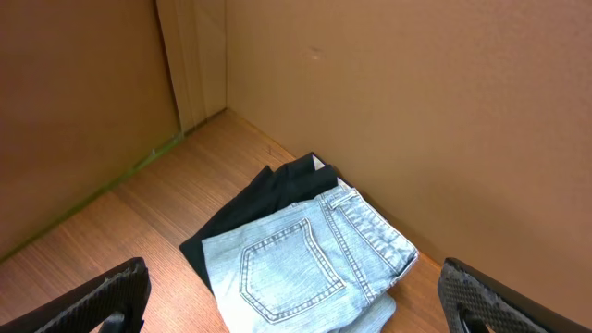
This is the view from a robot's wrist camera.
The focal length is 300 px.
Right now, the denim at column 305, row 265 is 342mm from the gripper tips.
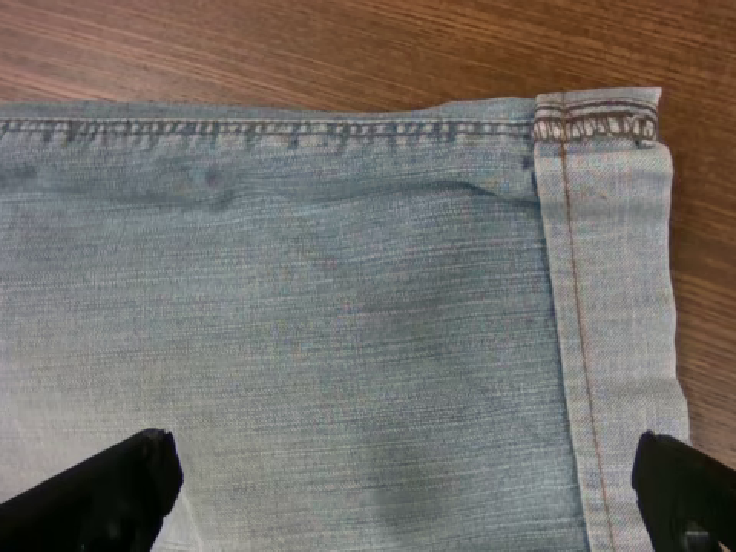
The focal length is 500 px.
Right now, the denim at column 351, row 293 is 80mm from the gripper tips.
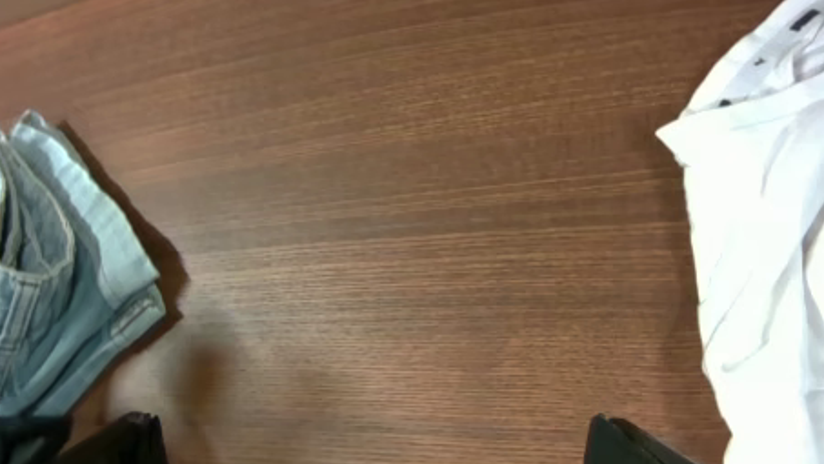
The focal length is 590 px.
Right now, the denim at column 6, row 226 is 363mm from the gripper tips.
